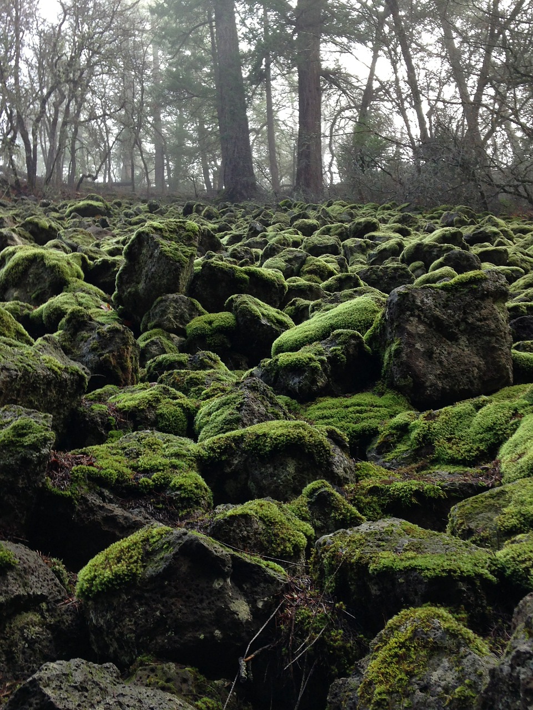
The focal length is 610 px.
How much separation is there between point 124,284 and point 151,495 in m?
5.21

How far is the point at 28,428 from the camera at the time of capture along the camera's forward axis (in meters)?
3.26

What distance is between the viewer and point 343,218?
14.8m

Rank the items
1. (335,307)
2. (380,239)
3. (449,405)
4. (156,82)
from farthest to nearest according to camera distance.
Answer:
(156,82)
(380,239)
(335,307)
(449,405)

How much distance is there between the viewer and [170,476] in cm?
375

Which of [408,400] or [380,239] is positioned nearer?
[408,400]

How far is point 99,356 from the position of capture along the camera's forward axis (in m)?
6.24

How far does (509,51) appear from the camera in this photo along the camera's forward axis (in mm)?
13195

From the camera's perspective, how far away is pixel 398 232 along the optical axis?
1258 cm

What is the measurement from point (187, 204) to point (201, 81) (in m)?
10.7

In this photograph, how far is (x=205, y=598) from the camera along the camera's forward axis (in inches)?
102

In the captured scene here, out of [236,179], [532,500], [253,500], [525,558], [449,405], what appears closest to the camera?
[525,558]

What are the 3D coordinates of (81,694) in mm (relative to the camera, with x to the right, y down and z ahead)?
(-620, 1138, 2047)

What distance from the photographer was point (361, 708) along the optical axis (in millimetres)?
2066

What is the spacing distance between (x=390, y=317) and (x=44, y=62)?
20625 mm

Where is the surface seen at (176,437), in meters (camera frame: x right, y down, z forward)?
(-0.66, 0.60, 4.46)

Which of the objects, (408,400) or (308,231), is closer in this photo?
(408,400)

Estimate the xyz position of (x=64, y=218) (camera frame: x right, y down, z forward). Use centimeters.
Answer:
(-550, -372, 1666)

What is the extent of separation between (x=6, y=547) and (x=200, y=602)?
912 millimetres

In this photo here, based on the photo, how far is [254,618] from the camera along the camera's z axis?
8.56 feet

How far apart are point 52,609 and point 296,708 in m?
1.13

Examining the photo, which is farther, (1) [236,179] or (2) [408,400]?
(1) [236,179]

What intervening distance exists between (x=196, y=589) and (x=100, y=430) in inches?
90.3
